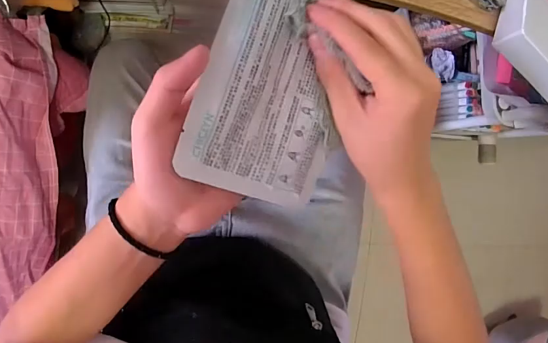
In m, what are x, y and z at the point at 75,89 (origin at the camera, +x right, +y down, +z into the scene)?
(-0.306, -0.134, 0.568)

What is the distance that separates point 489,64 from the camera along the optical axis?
0.491m

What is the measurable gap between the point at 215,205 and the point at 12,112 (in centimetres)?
37.1

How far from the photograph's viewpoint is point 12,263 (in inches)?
18.95

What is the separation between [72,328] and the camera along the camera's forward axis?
0.276 meters

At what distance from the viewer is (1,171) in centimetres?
43.9

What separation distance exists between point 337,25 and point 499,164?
4.381ft

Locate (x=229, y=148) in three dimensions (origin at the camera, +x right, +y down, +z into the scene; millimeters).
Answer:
(-28, -15, 253)

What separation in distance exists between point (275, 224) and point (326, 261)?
0.244 ft

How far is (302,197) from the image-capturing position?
286 mm

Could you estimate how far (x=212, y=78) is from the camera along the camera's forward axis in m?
0.238

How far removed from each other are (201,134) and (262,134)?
0.138 feet

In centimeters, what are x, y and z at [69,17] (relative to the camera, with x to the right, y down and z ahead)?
(-43.7, -34.8, 76.0)

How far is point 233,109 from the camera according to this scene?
246 millimetres

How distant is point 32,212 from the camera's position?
0.492 metres

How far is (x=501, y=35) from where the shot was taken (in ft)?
1.022
